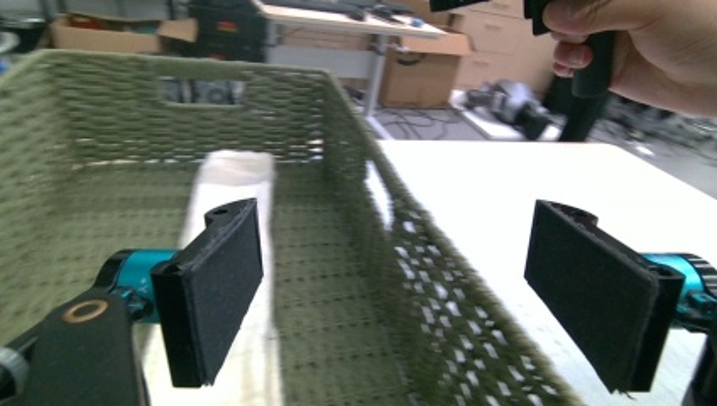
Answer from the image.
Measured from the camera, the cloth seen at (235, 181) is 14 inches away.
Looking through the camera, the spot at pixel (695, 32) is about 8 inches away.
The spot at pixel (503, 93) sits 101 inches from the camera.
